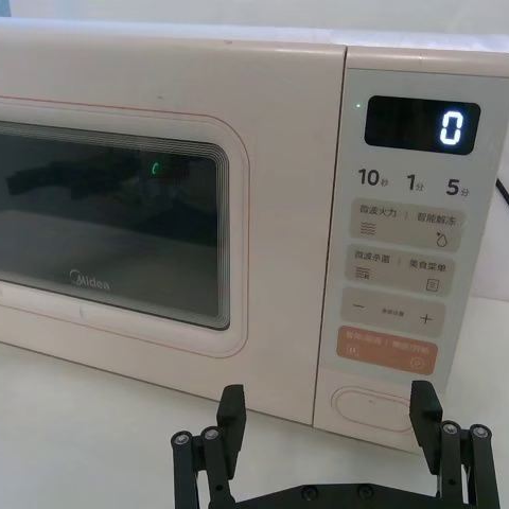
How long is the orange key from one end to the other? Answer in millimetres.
around 58 mm
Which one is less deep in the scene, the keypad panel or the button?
The keypad panel is in front.
